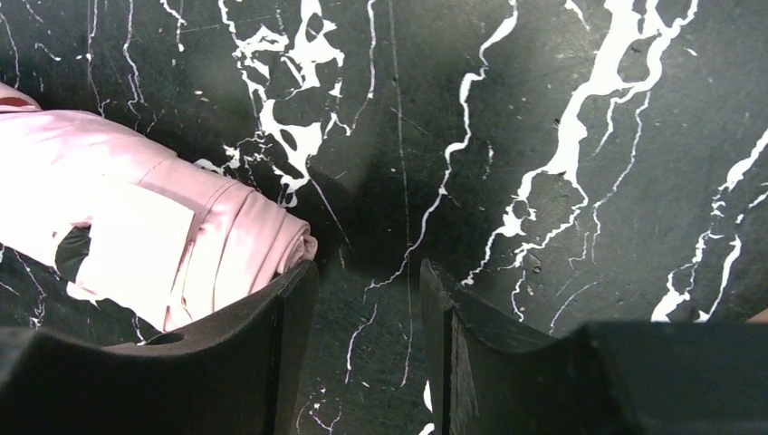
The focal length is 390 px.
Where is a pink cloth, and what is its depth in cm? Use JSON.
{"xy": [196, 240], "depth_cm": 13.0}
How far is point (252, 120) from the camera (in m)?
0.160
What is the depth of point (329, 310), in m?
0.187
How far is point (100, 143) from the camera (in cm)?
13.8
